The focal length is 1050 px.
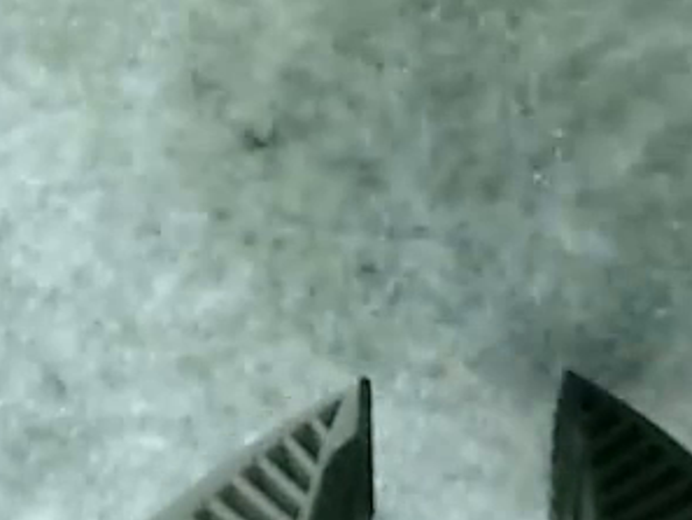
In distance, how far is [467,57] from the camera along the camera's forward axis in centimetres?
11.8

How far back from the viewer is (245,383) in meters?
0.137

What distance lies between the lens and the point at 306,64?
0.124m

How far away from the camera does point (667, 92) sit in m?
0.114

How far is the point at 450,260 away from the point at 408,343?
0.012 meters

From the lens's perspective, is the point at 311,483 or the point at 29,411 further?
the point at 29,411

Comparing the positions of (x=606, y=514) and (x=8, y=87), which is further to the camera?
(x=8, y=87)

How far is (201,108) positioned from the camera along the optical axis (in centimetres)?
12.8

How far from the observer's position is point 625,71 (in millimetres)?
115

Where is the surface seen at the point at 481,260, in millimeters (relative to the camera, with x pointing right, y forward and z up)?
(16, 125, 0)

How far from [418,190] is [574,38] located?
0.025m

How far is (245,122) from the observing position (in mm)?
127

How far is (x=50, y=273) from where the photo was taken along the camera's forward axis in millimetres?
140

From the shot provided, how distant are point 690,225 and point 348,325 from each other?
4.3cm

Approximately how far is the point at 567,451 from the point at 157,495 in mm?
58

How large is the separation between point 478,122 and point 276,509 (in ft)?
0.158

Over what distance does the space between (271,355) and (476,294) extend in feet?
0.091

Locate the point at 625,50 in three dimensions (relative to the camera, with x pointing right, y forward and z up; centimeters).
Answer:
(3.1, 11.4, 2.3)

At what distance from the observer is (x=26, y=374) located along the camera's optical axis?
0.145 metres

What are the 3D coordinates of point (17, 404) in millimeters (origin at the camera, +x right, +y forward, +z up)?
(-43, 146, -19)
